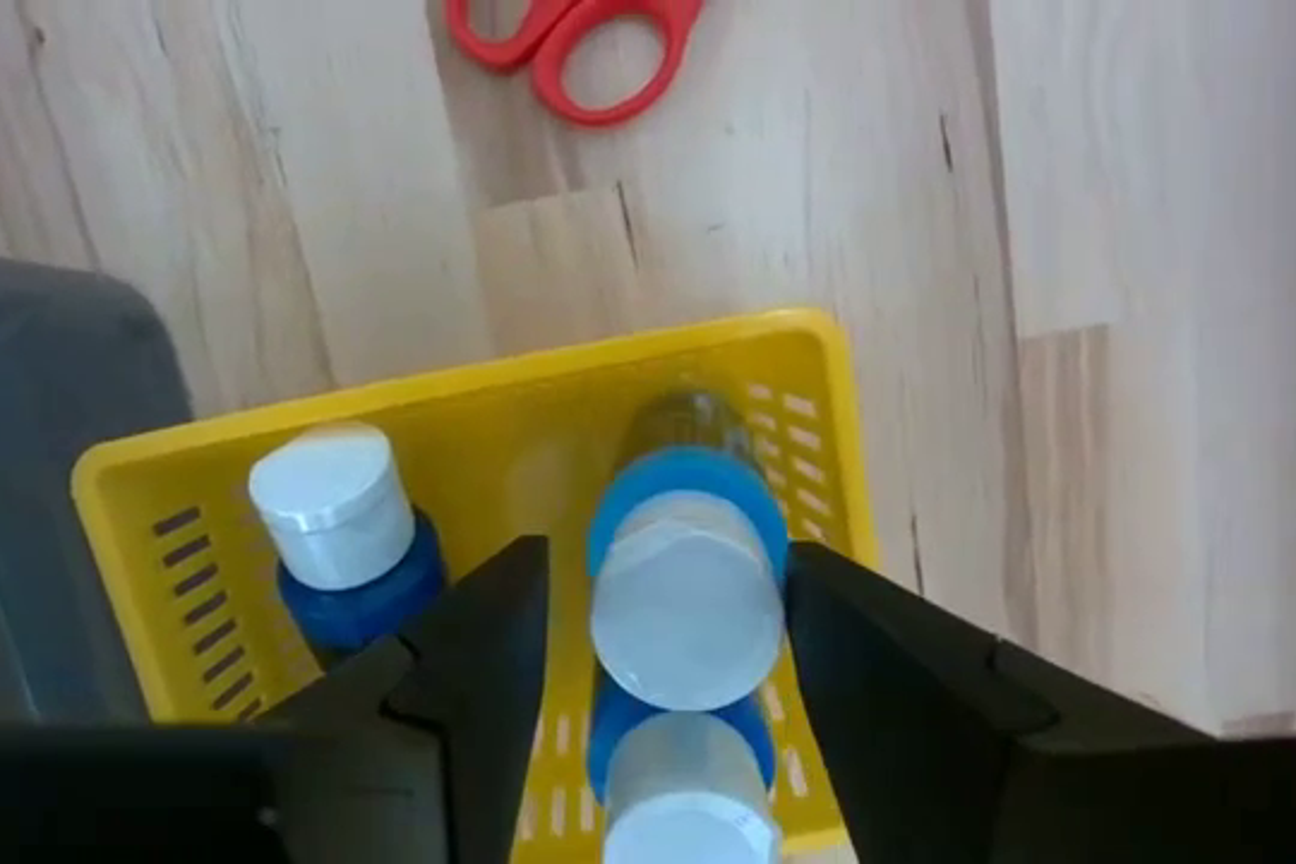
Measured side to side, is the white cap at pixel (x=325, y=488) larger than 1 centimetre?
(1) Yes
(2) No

(1) Yes

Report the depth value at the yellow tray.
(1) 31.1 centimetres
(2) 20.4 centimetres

(2) 20.4 centimetres

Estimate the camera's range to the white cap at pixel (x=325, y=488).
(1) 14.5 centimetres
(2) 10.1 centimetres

(1) 14.5 centimetres

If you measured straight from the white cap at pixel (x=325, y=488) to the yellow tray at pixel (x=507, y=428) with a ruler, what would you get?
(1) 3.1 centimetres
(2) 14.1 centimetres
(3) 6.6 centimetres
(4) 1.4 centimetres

(3) 6.6 centimetres

